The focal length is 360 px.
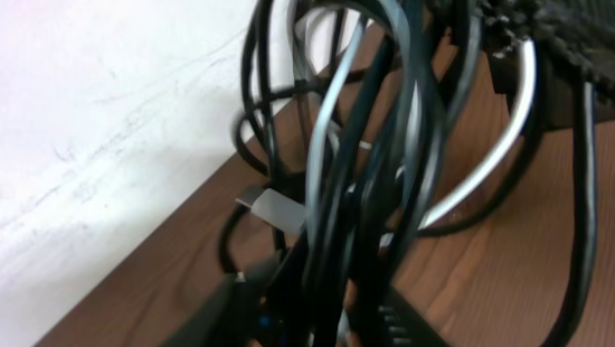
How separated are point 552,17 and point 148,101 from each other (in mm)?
391

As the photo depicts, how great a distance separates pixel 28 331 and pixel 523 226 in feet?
1.823

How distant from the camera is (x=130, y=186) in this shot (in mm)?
415

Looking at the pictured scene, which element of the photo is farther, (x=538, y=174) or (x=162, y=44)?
(x=538, y=174)

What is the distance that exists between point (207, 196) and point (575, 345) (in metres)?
0.436

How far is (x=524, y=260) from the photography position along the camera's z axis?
1.280 ft

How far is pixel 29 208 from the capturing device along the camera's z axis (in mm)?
334

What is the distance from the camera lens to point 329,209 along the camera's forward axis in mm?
86

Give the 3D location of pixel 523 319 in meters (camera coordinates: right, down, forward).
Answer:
(0.211, 0.142, 0.354)

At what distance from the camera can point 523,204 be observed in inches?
17.04

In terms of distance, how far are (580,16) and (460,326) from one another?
1.149 ft

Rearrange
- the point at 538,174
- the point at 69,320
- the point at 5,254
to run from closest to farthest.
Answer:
the point at 5,254, the point at 69,320, the point at 538,174

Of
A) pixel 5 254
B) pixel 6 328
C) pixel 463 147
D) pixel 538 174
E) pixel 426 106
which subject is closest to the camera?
pixel 426 106

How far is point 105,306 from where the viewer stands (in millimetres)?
414

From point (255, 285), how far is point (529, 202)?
1.461 feet

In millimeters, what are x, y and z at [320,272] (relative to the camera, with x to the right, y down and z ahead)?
(3, 24, 87)

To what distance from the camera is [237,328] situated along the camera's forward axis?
0.069 metres

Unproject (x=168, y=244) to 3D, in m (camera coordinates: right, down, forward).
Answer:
(-0.175, 0.089, 0.456)

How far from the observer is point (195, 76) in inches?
16.81

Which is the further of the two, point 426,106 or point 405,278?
point 405,278

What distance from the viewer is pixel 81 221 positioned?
0.382 metres

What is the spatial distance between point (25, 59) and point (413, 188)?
1.098 ft

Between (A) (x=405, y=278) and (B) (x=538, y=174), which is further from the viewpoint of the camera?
(B) (x=538, y=174)
